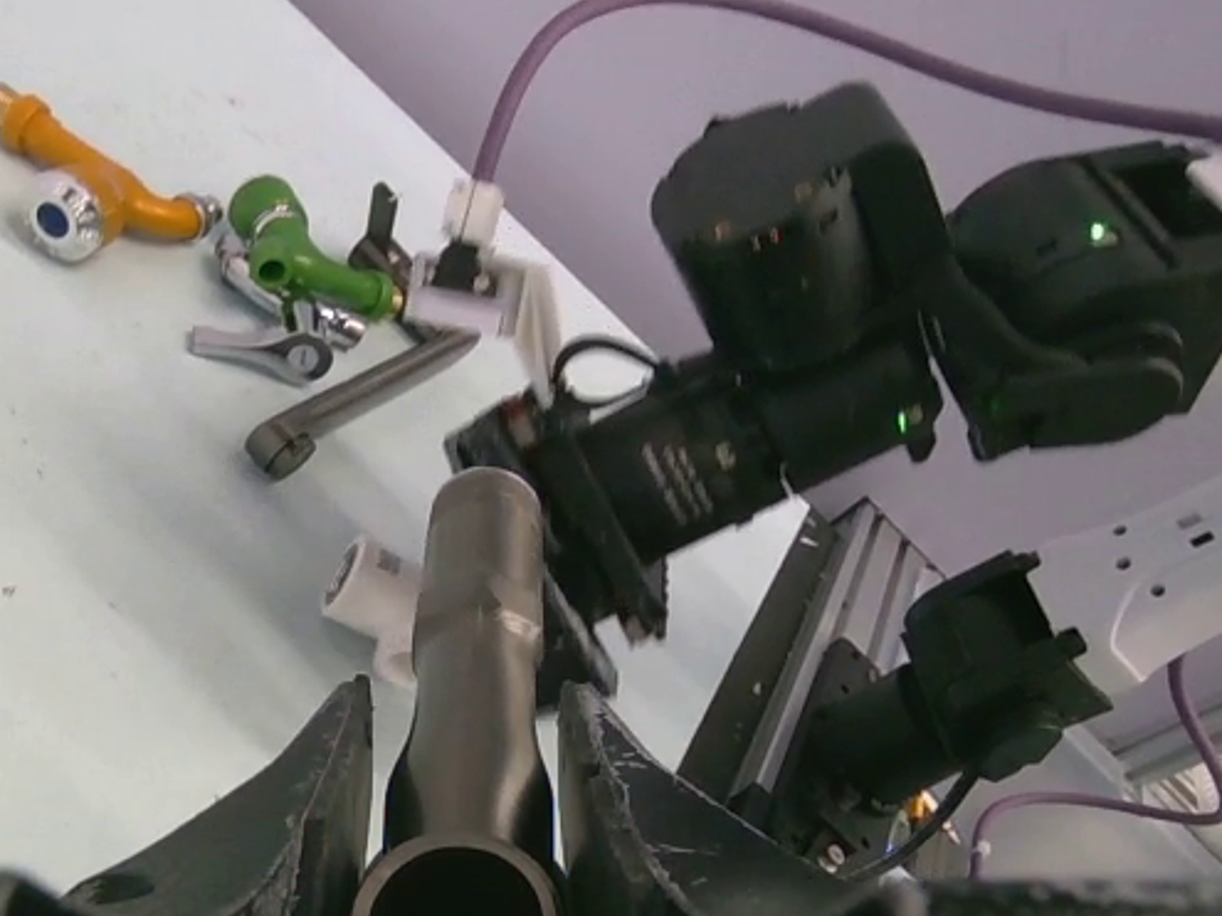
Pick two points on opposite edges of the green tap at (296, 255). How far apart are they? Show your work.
Physical span ≈ 9.0 cm
Edge pixels: (233, 197), (364, 318)
Span in the image = √((364 - 233)² + (318 - 197)²) = 178 px
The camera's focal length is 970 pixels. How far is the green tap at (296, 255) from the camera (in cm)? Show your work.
Distance from the camera = focal length · physical span / span in the image = 970 · 9.0 / 178 = 49.0 cm
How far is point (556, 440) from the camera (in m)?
0.315
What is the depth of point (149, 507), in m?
0.389
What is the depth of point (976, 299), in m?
0.276
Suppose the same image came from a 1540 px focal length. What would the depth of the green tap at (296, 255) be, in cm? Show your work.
Distance from the camera = focal length · physical span / span in the image = 1540 · 9.0 / 178 = 77.9 cm
